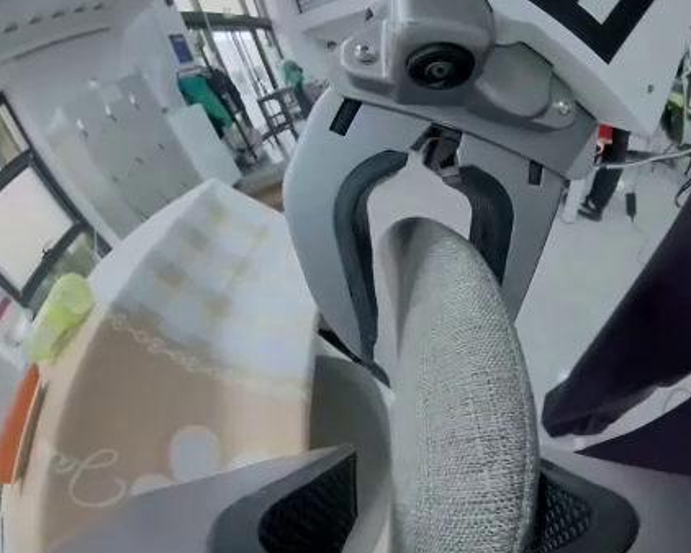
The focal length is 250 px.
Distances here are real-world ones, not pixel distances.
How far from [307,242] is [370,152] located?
49 millimetres

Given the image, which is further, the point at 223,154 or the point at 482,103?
the point at 223,154

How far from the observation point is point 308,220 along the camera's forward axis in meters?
0.118

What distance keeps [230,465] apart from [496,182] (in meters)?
0.380

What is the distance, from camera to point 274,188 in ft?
8.498

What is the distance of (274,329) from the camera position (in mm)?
367

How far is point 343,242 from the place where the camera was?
118 mm

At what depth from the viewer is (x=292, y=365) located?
0.351 metres

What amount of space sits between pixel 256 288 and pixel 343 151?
32.0 centimetres

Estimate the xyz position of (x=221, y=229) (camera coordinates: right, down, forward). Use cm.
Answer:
(-19.9, -7.7, 40.7)

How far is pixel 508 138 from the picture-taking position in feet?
0.297

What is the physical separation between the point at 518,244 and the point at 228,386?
35.2 centimetres

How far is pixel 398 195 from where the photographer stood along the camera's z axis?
1866 millimetres

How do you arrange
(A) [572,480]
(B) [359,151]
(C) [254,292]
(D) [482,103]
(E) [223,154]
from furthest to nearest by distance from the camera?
(E) [223,154] > (C) [254,292] > (B) [359,151] > (D) [482,103] > (A) [572,480]

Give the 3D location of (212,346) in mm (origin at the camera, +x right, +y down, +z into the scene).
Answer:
(-181, 85, 321)

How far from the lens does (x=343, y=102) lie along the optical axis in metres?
0.101

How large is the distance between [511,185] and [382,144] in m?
0.061

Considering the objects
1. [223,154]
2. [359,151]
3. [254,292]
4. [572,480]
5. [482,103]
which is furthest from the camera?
[223,154]

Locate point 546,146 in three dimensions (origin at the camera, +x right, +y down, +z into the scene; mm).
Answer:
(86, -66, 87)

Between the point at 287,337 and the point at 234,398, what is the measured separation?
0.364 ft

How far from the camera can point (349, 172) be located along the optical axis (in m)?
0.110

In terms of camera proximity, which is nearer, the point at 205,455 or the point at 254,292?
the point at 205,455

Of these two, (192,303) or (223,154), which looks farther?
(223,154)
